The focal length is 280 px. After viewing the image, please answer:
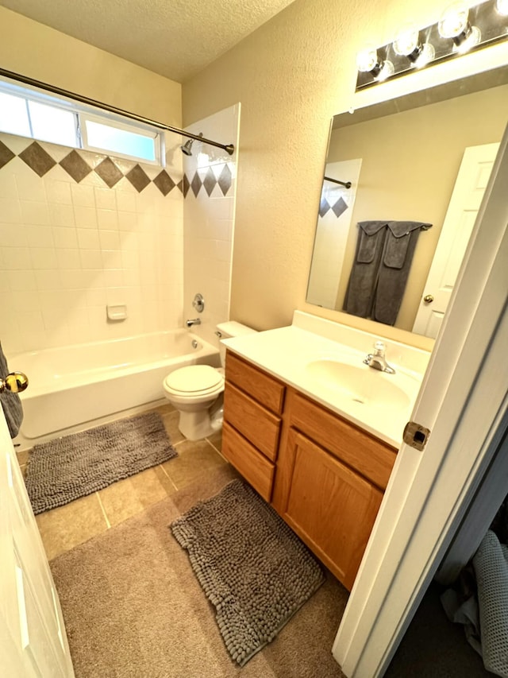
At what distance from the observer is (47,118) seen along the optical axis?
5.97ft

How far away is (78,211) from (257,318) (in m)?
1.53

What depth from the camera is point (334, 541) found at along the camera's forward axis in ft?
3.33

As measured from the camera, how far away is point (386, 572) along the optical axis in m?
0.68

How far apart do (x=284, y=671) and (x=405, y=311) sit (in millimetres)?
1357

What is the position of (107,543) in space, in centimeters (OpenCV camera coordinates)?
(-66, 92, 124)

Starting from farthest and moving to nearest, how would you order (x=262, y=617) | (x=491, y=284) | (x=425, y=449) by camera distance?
(x=262, y=617)
(x=425, y=449)
(x=491, y=284)

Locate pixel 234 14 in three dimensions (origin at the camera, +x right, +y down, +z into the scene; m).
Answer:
(-0.10, -1.65, 1.40)

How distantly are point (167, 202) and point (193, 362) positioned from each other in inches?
54.2

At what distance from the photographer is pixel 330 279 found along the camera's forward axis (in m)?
1.43

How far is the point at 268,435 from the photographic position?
122 centimetres

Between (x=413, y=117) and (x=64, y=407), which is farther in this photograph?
(x=64, y=407)

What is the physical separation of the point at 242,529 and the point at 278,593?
0.29 meters

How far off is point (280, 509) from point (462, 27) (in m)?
1.88

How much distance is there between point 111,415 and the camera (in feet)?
6.52

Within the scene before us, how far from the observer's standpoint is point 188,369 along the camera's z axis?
1.88m

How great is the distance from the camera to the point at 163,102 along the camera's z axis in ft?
6.89

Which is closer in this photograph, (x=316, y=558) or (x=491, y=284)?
(x=491, y=284)

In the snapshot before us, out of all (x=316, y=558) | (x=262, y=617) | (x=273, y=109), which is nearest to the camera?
(x=262, y=617)

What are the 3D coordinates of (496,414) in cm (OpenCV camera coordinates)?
(41, 13, 47)

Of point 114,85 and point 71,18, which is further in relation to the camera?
point 114,85

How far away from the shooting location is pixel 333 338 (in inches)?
55.8

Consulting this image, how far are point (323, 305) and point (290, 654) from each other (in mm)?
1388
